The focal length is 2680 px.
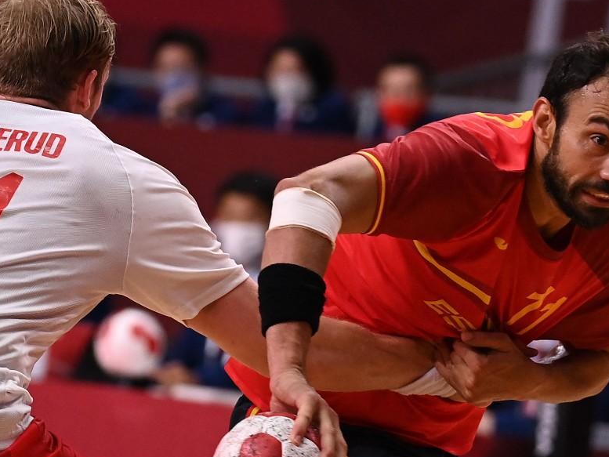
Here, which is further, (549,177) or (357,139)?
(357,139)

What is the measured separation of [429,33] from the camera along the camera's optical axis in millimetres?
25137

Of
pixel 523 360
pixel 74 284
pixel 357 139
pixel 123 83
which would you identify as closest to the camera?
pixel 74 284

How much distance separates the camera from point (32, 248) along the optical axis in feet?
19.2

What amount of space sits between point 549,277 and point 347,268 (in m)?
0.63

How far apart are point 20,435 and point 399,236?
1.33 metres

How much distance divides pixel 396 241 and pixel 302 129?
1043 cm

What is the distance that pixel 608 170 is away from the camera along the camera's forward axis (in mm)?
6730

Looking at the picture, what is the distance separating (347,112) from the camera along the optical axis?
58.8 ft

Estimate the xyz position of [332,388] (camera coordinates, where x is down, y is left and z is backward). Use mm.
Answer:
(428, -76, -7166)

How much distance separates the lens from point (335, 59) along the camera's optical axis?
82.6 feet

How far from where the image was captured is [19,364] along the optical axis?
5895 millimetres

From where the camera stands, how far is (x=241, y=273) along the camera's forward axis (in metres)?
6.46

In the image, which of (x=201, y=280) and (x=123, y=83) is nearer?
(x=201, y=280)

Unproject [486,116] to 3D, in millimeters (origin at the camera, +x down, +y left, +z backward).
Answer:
(-310, -503, -7409)

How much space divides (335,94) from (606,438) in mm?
4097

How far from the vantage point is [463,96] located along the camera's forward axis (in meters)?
22.3

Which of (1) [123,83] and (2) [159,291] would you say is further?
(1) [123,83]

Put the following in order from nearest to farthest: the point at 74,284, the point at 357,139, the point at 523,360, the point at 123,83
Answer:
the point at 74,284
the point at 523,360
the point at 357,139
the point at 123,83

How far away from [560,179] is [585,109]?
0.21 meters

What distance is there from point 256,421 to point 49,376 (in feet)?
26.8

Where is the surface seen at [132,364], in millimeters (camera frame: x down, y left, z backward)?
(679, 863, -13384)

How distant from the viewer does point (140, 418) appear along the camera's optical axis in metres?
12.6
